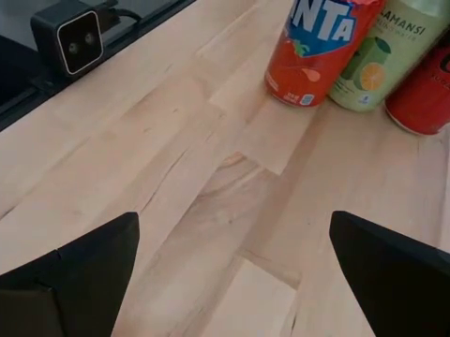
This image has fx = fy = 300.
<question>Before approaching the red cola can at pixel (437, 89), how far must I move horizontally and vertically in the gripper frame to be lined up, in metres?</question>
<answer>In the end effector's frame, pointing the fingers straight at the red cola can at pixel (437, 89) calls for a shift of 0.196 m right and 0.029 m up.</answer>
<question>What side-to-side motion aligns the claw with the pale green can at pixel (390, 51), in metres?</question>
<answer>Taken left-right from the claw, the pale green can at pixel (390, 51) is located 0.141 m right.</answer>
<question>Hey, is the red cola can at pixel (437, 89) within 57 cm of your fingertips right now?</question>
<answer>Yes.</answer>
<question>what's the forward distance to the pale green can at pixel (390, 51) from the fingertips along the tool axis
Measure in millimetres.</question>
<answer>Depth-wise, along the approach, the pale green can at pixel (390, 51) lies in front of the fingers by 177 mm.</answer>
